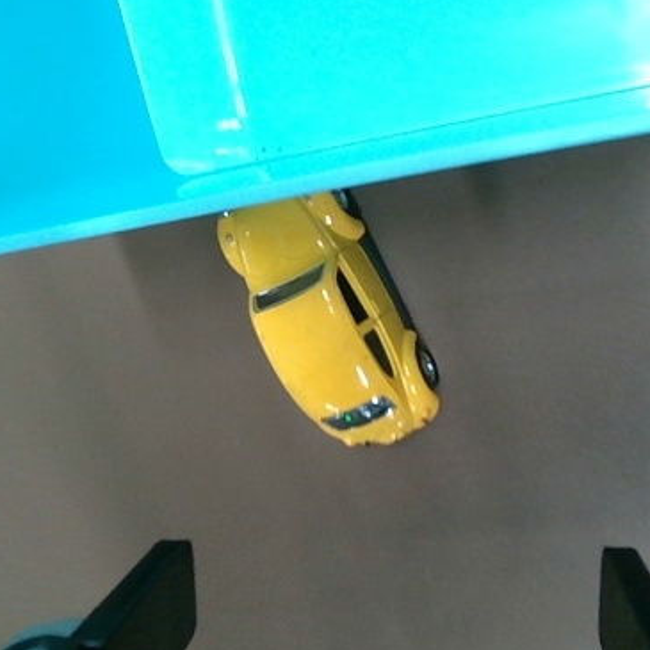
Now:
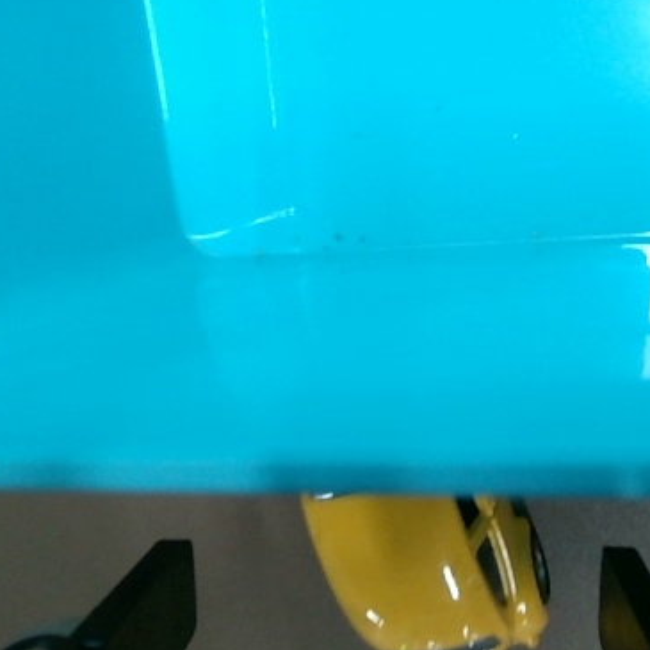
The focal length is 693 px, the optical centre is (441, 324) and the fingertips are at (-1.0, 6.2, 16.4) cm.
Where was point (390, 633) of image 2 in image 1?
[314, 401]
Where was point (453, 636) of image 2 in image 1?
[359, 399]
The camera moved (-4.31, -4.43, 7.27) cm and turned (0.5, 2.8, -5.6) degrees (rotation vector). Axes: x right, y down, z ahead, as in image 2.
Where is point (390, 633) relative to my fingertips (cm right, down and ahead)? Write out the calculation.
Same point in image 1: (314, 401)
Lens distortion: small
With the camera's turn undone = (314, 401) rotated by (-0.5, -2.8, 5.6) degrees = (271, 393)
Disparity in y = 393 − 633 = -240 px
Pixels from centre = 393 − 324 = 69 px
Depth = (focal length × move down − pixels from centre × move ahead) / disparity = (693 × (-4.43) − 69 × 7.27) / (-240) = (-3069.99 − 501.63) / (-240) = -3571.62 / (-240) = 14.9 cm
Right of the camera = (x − centre x) × depth / focal length = (390 − 441) × 14.9 / 693 = -1.1 cm
Down from the camera = (y − centre y) × depth / focal length = (633 − 324) × 14.9 / 693 = 6.6 cm
Offset = (right, down, depth) − fingertips = (-1.1, 6.6, 14.9) − (-1.0, 6.2, 16.4) = (-0.1, 0.4, -1.5) cm
Would closing now pinch that exact spot? yes
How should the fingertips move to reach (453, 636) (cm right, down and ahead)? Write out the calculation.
Same point in image 1: (359, 399)
Lens distortion: small
With the camera's turn undone = (359, 399) rotated by (-0.5, -2.8, 5.6) degrees = (317, 396)
Disparity in y = 396 − 636 = -240 px
Pixels from centre = 396 − 324 = 72 px
Depth = (focal length × move down − pixels from centre × move ahead) / disparity = (693 × (-4.43) − 72 × 7.27) / (-240) = (-3069.99 − 523.44) / (-240) = -3593.43 / (-240) = 15.0 cm
Right of the camera = (x − centre x) × depth / focal length = (453 − 441) × 15.0 / 693 = 0.3 cm
Down from the camera = (y − centre y) × depth / focal length = (636 − 324) × 15.0 / 693 = 6.8 cm
Offset = (right, down, depth) − fingertips = (0.3, 6.8, 15.0) − (-1.0, 6.2, 16.4) = (1.3, 0.6, -1.4) cm
Would closing now pinch that exact spot? yes
